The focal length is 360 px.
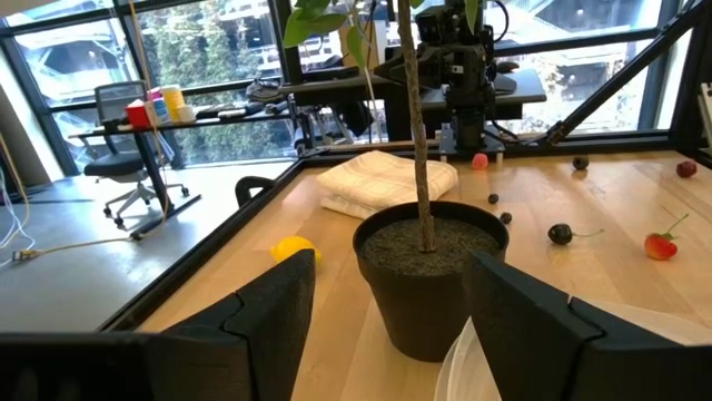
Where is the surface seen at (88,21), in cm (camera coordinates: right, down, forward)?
(-231.5, -155.5, 304.1)

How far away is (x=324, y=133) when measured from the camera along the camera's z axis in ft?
8.06

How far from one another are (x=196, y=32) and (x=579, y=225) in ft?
10.62

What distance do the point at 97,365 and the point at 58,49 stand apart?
4331 mm

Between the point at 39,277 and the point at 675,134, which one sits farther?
the point at 39,277

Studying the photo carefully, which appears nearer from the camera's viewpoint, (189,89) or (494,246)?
(494,246)

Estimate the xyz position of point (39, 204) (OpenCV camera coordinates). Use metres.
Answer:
(-2.878, 0.004, 3.202)

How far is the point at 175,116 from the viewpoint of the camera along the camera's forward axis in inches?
84.36

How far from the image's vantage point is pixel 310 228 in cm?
52.9

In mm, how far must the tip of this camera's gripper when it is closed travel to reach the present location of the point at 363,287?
289

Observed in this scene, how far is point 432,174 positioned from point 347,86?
2.199 ft

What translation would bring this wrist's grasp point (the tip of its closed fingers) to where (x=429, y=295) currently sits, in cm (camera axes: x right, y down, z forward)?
(3.7, 4.2, 13.2)

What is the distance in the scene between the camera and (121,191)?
3197mm

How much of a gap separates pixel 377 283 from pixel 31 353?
234 mm

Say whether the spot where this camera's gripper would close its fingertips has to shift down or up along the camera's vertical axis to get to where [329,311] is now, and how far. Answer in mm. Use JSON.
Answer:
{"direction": "down", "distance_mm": 89}

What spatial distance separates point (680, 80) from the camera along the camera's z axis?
0.62m

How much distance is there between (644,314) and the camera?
297 millimetres

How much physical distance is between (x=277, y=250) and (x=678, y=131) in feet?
2.37

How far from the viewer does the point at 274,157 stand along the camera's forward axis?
3299 mm

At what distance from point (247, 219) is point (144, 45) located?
320.6 centimetres

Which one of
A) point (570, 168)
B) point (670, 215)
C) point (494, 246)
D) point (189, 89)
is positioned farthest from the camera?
point (189, 89)

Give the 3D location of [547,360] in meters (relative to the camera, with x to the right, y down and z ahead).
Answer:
(0.035, 0.029, 0.067)

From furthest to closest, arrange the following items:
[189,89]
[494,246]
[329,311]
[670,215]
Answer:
[189,89]
[670,215]
[329,311]
[494,246]

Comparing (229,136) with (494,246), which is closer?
(494,246)

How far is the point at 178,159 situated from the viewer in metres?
3.41

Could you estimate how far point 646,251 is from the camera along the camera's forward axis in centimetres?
38.1

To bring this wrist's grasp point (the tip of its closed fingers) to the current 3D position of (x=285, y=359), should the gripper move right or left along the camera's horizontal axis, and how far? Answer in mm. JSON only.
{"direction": "left", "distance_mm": 26}
